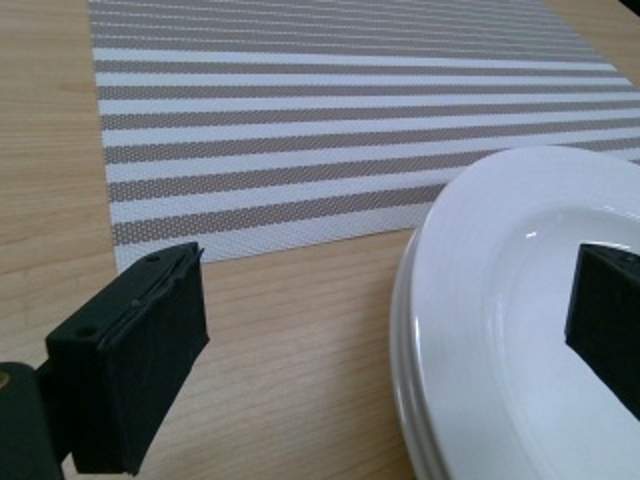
What is the distance between pixel [395, 65] and the white plate at pixel [525, 261], measured point to point in centimeters? Roughly is fine. Say it as you would aloud.
Nineteen centimetres.
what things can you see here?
stacked white plates, a striped placemat, a wooden table, black gripper fingers
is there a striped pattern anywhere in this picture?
yes, on the placemat
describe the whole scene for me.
a stack of white plates sits on a light wooden table, off to the right. behind it lies a placemat with grey-brown and white stripes. two black gripper fingers reach in from the left and right sides.
